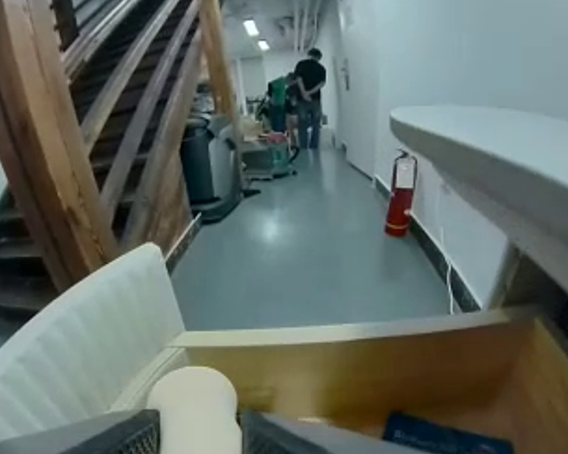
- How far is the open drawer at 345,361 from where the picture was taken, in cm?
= 18.9
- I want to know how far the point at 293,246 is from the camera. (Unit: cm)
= 174.6
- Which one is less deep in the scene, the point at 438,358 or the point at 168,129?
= point at 438,358
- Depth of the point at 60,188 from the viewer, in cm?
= 52.9
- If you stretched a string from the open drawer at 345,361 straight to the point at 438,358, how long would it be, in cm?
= 7.3
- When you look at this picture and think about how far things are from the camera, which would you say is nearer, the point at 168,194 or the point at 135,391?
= point at 135,391
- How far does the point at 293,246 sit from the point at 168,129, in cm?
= 100.3
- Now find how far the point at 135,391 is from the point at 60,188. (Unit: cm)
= 61.3
